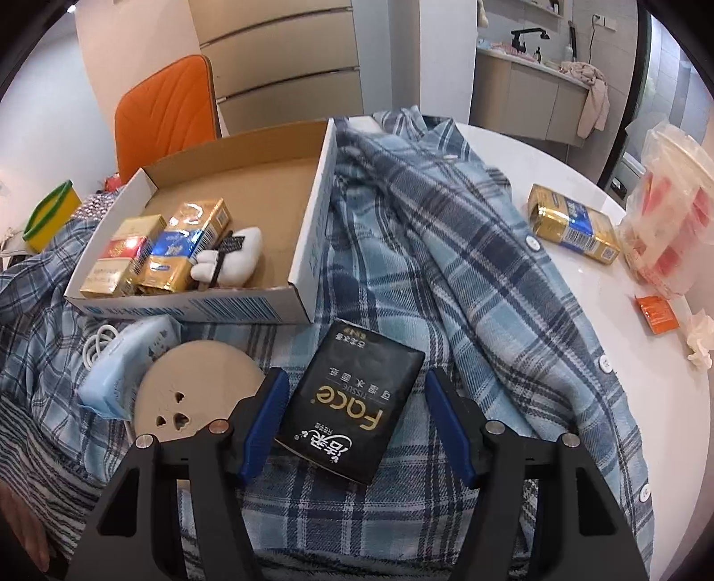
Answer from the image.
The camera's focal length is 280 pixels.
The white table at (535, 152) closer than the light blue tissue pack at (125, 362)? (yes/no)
no
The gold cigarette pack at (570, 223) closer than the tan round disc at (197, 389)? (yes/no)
no
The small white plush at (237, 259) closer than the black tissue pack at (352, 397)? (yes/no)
no
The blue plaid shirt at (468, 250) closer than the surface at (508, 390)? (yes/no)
no
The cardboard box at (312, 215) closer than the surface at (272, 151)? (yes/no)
yes
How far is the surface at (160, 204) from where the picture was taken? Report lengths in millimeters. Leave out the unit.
235
